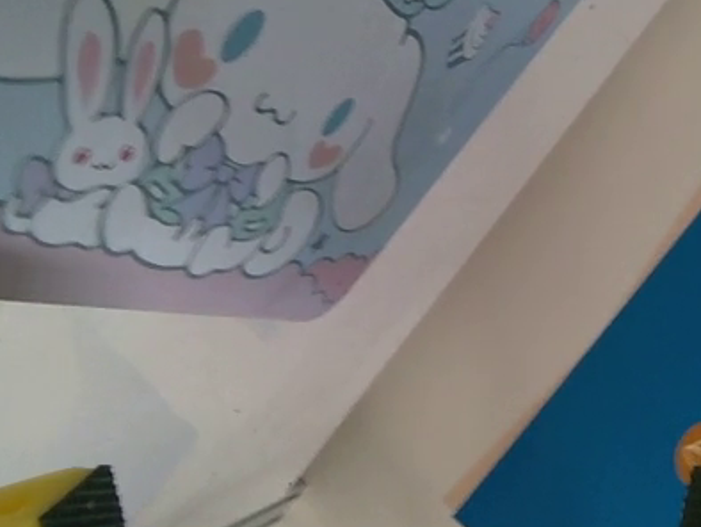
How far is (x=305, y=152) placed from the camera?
0.410 feet

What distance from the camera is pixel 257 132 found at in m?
0.11

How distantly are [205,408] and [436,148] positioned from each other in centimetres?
24.9

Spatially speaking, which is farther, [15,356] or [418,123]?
[15,356]

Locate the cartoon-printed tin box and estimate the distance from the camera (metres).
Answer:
(171, 27), 0.082 metres

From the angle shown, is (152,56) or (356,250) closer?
(152,56)

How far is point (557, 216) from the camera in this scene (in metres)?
0.63

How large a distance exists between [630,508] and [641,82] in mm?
371

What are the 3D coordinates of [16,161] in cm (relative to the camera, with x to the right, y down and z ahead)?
(-3.7, -1.1, 7.8)

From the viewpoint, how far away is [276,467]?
1.865 ft

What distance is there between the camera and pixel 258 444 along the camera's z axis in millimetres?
488

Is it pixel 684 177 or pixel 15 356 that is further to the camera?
pixel 684 177

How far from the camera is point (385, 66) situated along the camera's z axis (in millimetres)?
125

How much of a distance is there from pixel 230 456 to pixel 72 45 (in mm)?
413

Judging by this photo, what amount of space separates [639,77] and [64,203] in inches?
24.29

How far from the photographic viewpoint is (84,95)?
0.260 ft

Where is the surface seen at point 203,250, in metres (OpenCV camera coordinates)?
(-0.025, -0.002, 0.121)

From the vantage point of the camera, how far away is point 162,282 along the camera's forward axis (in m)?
0.12
